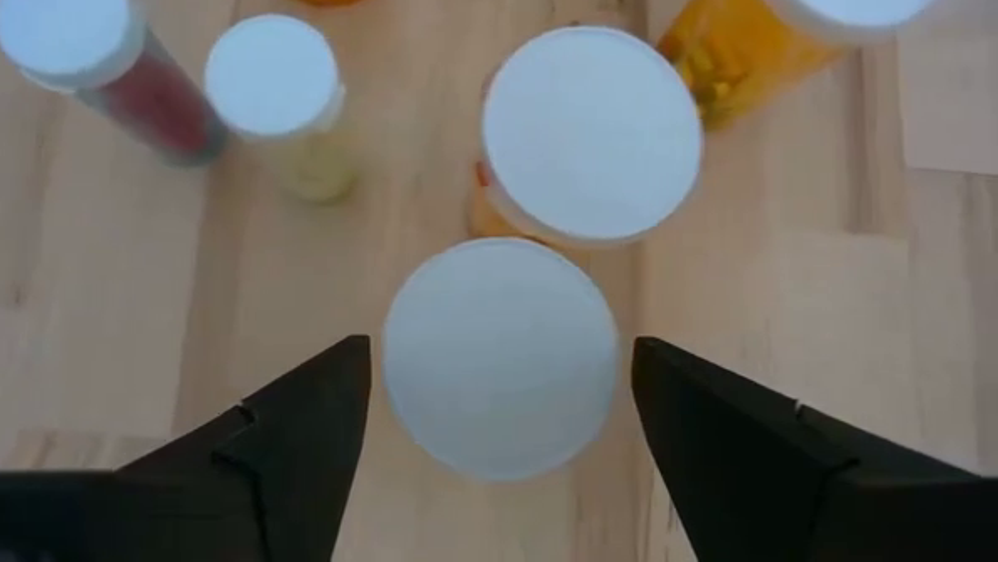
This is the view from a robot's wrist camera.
Query: how far do I still have to push forward to be even with the small medicine bottle located at column 272, row 83
(in millimetres)
Result: Approx. 20 mm.
Query: the depth at the white cap located at column 500, row 334, in millimetres?
Result: Approx. 101 mm.
Query: Going by the picture from the wrist, should the gripper shift up or shift down to point at the small medicine bottle located at column 272, row 83?
Result: Up.
Query: Would you say the small medicine bottle located at column 272, row 83 is left or right of the gripper?
Result: Left.
